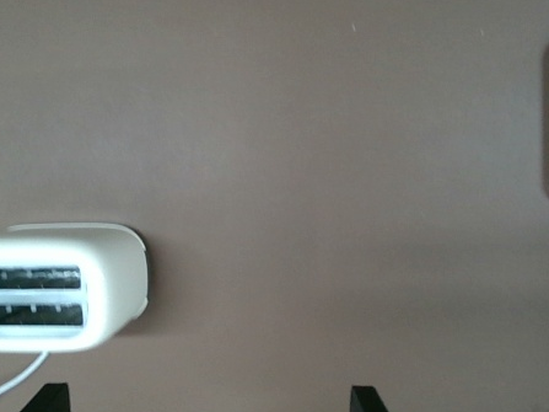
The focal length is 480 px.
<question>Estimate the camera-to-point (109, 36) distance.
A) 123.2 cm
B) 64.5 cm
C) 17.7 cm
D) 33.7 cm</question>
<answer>B</answer>
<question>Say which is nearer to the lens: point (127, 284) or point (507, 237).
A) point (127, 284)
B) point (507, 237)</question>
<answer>A</answer>
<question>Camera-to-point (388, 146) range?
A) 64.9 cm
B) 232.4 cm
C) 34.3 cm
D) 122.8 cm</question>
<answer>A</answer>
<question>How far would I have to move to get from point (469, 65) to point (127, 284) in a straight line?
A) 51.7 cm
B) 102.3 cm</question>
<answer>A</answer>
